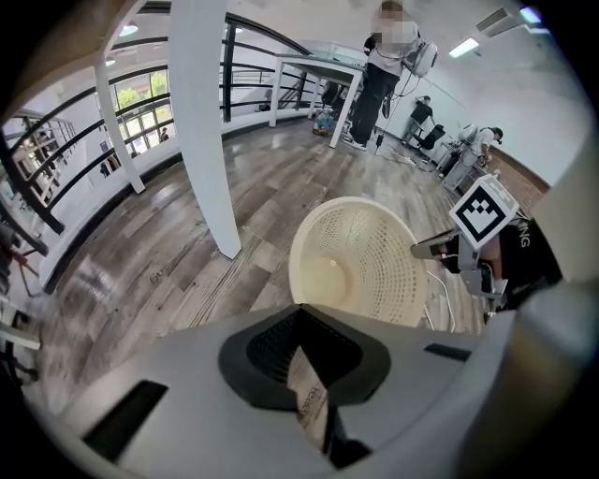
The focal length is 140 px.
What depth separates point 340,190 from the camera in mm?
784

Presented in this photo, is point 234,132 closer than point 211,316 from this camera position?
No

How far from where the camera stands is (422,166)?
7.059ft

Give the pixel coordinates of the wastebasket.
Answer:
(360, 262)

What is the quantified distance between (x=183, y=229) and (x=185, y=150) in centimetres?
40.3

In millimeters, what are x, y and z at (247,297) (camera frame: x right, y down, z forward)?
(-147, 181, 378)

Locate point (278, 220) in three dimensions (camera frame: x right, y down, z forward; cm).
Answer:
(-8.0, -6.0, 56.4)

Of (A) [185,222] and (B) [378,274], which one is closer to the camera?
(B) [378,274]

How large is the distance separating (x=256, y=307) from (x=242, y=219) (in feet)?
1.083

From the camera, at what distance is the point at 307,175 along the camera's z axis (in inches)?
31.69

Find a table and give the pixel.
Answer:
[318, 66]

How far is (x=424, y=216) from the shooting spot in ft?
2.895

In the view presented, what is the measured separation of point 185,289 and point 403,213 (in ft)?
3.912

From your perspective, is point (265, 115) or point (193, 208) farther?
point (265, 115)

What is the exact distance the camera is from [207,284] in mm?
369

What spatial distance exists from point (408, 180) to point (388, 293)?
1625mm

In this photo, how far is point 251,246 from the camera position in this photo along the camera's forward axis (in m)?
0.473

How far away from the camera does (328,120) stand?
1.271 meters

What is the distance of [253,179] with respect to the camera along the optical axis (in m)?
0.690

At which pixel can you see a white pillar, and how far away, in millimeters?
(206,123), 144 millimeters
